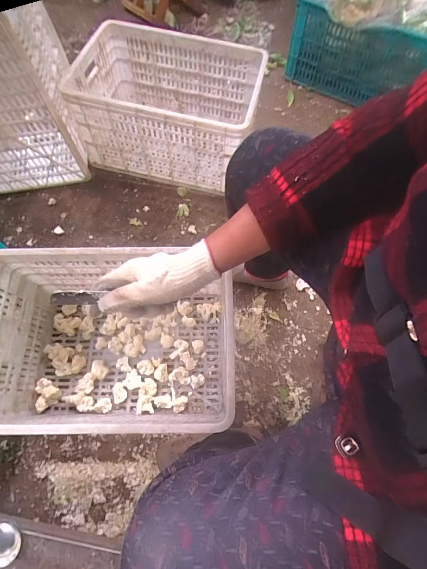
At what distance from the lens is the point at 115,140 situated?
94.0cm

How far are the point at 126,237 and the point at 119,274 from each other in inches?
24.46

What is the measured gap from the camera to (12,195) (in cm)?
103.3

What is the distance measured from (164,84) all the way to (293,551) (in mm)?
1303

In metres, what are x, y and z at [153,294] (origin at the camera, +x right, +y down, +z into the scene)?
(-0.072, 0.011, 0.368)

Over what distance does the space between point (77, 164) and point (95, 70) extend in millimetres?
294

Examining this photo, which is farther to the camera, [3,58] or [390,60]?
[390,60]

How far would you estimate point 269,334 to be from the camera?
83.8 cm

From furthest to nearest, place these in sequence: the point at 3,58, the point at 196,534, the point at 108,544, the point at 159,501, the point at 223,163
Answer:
the point at 223,163 → the point at 3,58 → the point at 108,544 → the point at 159,501 → the point at 196,534

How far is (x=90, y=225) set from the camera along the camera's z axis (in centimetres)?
99.0

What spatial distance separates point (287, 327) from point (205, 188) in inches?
20.42

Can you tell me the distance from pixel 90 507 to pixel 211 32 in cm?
190.8

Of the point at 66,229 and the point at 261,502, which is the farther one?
the point at 66,229

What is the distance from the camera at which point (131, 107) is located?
79.4 cm

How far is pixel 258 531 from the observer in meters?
0.30

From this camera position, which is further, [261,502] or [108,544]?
[108,544]

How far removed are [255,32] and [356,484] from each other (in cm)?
162.2

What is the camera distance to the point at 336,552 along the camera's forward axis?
286 millimetres

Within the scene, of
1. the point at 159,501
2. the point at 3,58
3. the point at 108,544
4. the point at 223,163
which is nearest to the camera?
the point at 159,501

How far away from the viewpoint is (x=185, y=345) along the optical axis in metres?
0.80

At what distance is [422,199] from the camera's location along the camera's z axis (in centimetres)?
19.4

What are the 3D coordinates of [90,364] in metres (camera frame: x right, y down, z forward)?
(-0.320, 0.207, 0.797)

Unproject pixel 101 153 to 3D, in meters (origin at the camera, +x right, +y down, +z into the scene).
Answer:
(-0.362, -0.426, 0.995)
